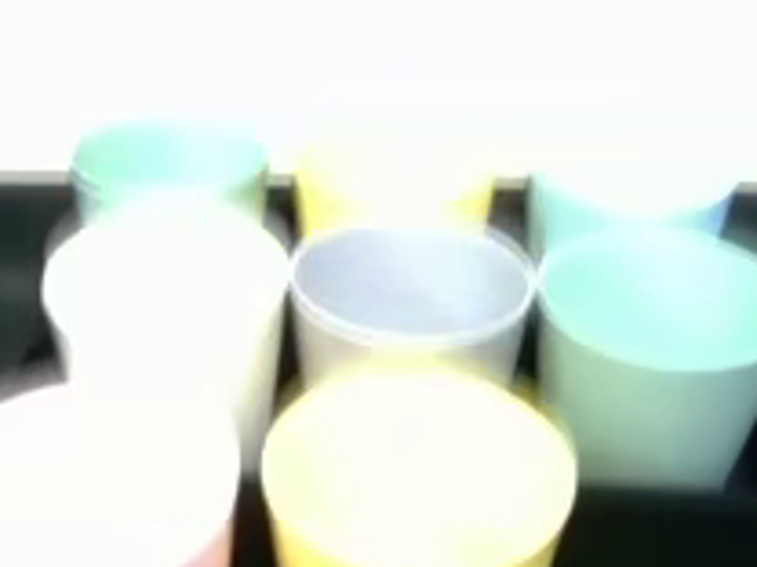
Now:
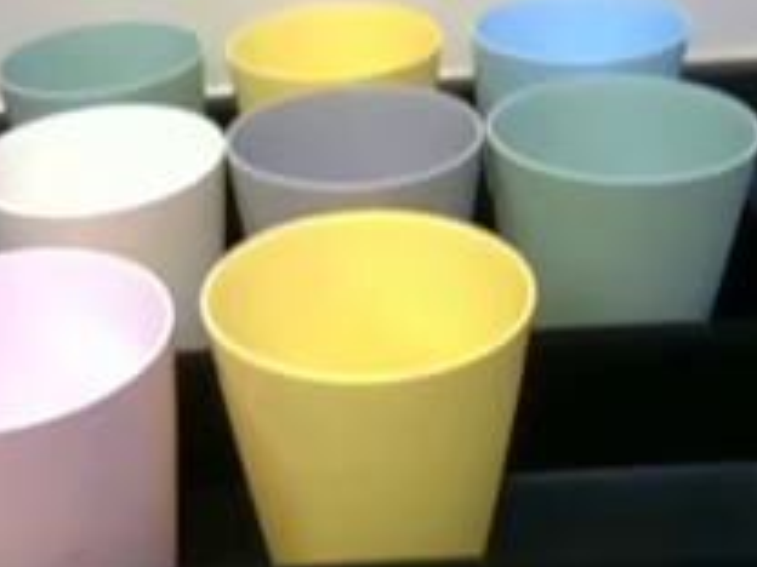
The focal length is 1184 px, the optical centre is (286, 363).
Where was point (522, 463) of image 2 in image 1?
out of view
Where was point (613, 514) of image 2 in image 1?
out of view
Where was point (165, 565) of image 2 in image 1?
out of view
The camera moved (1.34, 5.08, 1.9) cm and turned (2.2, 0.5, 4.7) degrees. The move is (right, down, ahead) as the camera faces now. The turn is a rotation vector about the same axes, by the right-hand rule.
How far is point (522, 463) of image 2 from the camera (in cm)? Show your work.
Same point in image 1: out of view, so can't triangulate
Depth by eye ≈ 33.5 cm
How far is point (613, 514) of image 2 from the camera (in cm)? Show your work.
Same point in image 1: out of view, so can't triangulate
Depth by eye ≈ 32.3 cm
